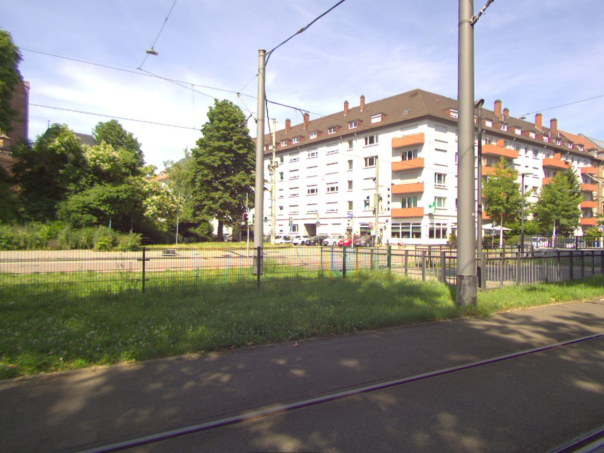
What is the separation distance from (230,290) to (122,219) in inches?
1096

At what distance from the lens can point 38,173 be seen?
32510 millimetres

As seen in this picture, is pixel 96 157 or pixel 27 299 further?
pixel 96 157

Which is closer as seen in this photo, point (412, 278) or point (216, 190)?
point (412, 278)

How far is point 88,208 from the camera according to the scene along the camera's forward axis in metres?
30.1

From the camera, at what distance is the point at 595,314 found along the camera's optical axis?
23.0ft

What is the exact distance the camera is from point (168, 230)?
37856mm

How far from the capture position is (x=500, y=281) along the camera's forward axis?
10.7 metres

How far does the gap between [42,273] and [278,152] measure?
55.1 metres

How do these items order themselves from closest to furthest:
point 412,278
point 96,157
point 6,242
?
point 412,278, point 6,242, point 96,157

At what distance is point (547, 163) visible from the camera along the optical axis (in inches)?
2402

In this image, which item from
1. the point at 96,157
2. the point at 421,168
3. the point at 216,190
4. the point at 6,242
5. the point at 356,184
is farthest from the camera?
the point at 356,184

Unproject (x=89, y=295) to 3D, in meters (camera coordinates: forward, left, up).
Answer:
(7.31, 4.27, -1.32)

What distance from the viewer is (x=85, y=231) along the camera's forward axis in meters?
28.7

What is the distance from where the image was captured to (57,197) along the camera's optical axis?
108 feet

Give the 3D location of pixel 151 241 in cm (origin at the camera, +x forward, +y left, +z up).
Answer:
(3408, 1405, -129)

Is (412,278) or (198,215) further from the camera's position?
(198,215)

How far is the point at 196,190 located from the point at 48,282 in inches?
1307

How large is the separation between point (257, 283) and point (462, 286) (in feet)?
14.5

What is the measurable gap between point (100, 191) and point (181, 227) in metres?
13.9

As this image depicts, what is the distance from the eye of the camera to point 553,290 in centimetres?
870

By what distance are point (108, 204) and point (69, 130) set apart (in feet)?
21.6

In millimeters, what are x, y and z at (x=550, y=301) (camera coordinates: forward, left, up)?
(8128, -5313, -1549)
